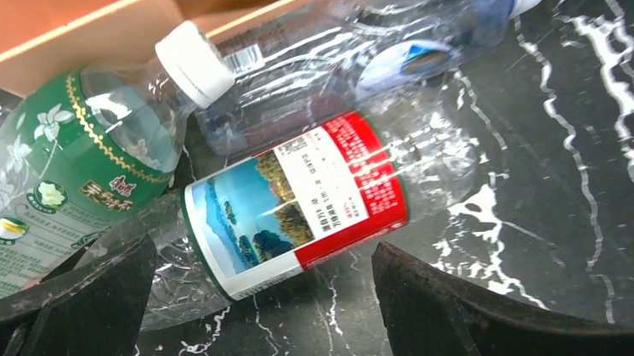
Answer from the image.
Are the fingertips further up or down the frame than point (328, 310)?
Up
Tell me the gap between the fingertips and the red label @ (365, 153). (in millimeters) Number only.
58
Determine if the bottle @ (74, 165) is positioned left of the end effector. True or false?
True
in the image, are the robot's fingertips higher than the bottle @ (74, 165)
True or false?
False
